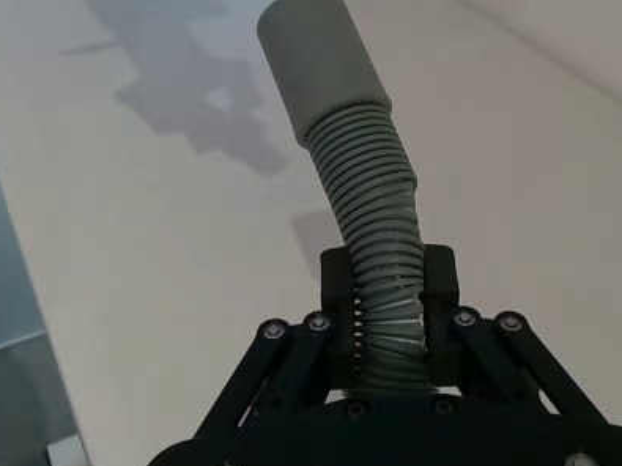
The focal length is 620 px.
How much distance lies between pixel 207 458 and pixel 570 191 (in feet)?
1.099

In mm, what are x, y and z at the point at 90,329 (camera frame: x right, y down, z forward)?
(-101, 44, 299)

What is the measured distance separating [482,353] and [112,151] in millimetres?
314

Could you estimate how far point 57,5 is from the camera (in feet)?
1.756

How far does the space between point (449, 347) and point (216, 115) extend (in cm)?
32.1

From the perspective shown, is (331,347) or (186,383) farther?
(186,383)

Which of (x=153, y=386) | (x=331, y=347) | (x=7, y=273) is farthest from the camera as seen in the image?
(x=7, y=273)

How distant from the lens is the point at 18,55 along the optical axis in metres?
0.471

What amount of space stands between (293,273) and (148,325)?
0.076m

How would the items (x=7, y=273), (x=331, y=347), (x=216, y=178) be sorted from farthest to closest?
1. (x=7, y=273)
2. (x=216, y=178)
3. (x=331, y=347)

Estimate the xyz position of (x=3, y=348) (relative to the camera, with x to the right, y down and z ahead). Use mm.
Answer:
(-489, 184, 1046)

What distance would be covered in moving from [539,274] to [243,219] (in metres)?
0.167

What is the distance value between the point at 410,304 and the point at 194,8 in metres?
0.466

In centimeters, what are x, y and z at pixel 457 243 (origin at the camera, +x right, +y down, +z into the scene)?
(8.2, 0.6, 34.4)

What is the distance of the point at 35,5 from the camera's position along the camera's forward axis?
20.92 inches

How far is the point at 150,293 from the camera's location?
0.318 meters

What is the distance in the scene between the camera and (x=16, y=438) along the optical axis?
94.5 cm

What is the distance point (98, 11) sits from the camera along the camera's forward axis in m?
0.532

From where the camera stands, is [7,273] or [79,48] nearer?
[79,48]

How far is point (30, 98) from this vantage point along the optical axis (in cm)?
43.4

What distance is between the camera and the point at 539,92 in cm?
47.3

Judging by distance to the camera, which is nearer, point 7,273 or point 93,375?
point 93,375

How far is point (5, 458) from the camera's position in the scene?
92.5 cm
